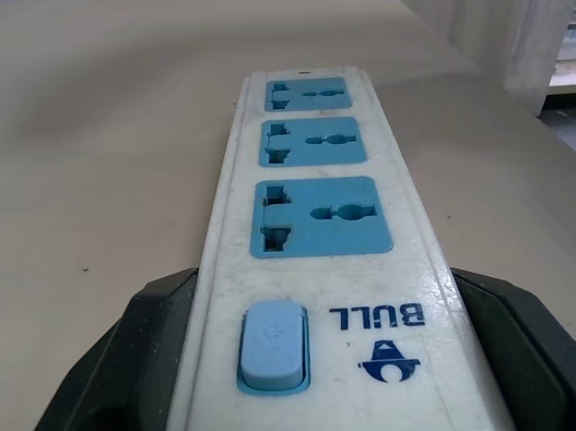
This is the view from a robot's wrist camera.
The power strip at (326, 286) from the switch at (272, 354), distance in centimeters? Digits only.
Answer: 2.1
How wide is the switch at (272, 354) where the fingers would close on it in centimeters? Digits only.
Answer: 1.0
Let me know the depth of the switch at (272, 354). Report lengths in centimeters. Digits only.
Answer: 7.2
